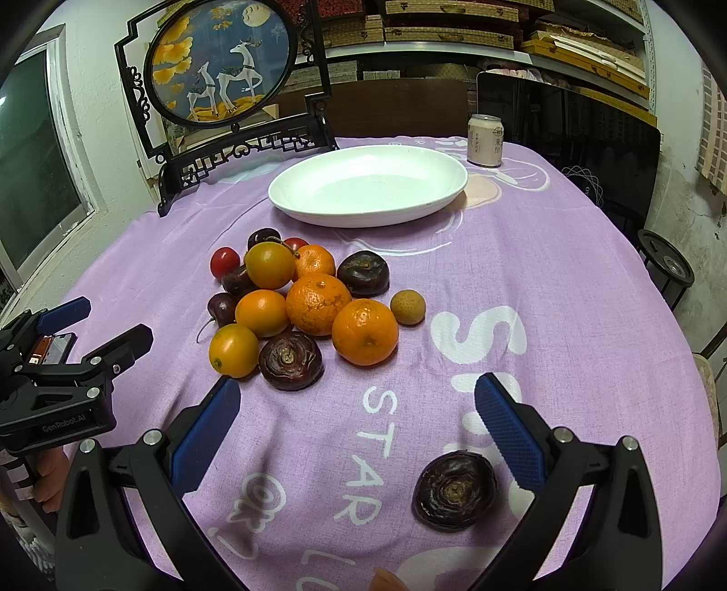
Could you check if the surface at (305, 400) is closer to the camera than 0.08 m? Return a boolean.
False
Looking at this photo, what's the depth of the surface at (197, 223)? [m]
0.371 m.
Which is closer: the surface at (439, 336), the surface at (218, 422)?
The surface at (218, 422).
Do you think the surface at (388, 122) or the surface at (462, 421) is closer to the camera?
The surface at (462, 421).
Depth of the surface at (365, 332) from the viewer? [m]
0.157 m.
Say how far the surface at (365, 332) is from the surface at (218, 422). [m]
0.094 m.
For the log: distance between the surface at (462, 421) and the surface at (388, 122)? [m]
1.186 m.
